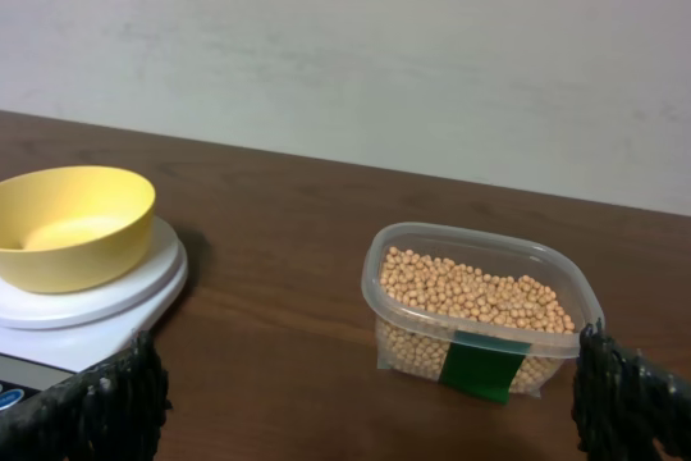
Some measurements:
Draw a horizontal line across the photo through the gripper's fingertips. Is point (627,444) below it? yes
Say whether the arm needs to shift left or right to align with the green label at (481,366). right
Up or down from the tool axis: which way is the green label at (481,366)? down
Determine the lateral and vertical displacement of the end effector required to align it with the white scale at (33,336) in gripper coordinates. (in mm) 208 mm to the left / 98 mm down
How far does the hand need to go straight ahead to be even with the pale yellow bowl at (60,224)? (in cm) approximately 21.7 cm
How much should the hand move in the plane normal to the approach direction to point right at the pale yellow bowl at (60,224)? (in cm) 23.4 cm to the left / 5.8 cm down
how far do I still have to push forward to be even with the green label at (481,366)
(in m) approximately 0.131 m
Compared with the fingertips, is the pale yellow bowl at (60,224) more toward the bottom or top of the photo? top
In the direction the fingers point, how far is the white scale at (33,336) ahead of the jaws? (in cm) approximately 13.4 cm
